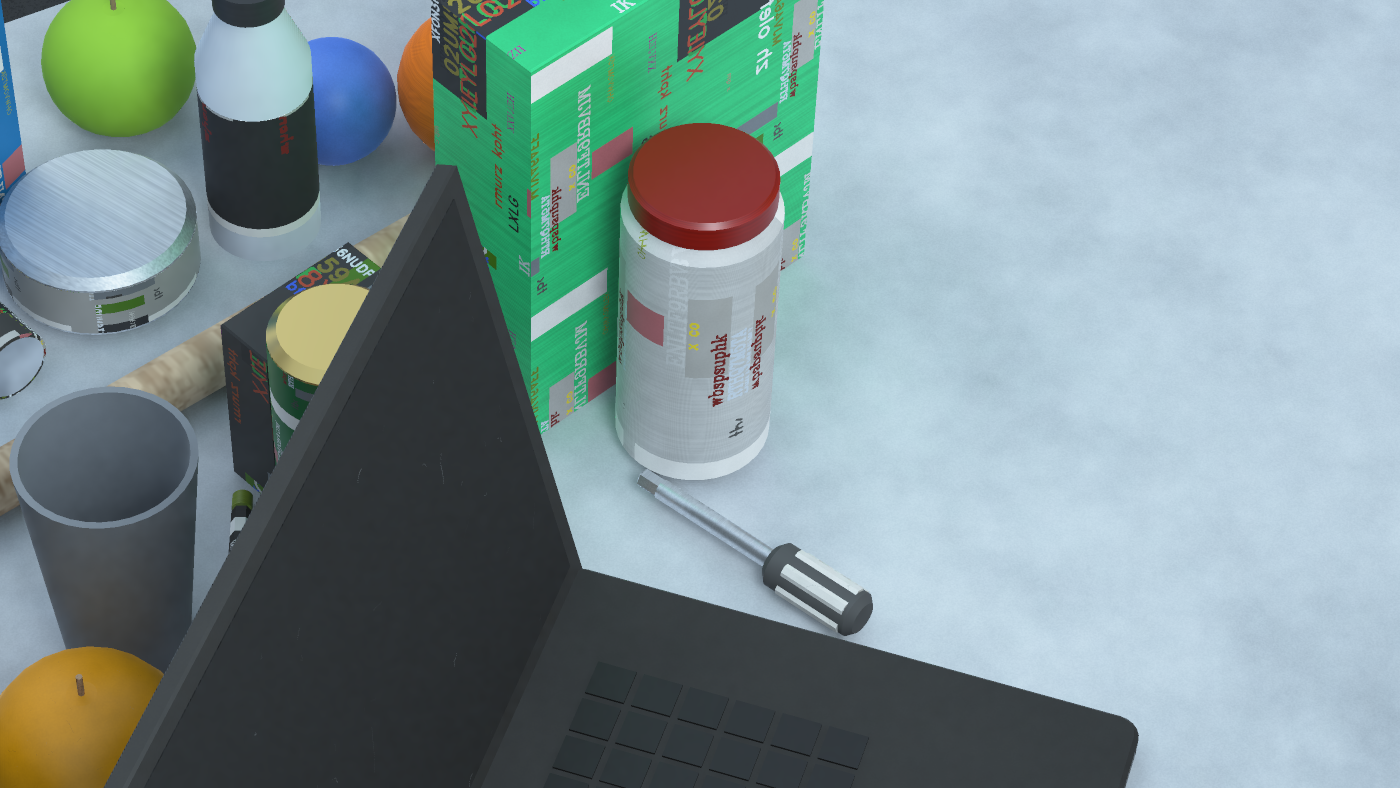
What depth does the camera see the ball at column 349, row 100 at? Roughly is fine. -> Roughly 1.6 meters
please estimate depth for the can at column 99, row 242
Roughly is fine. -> Roughly 1.6 meters
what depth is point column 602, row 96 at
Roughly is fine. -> Roughly 1.4 meters
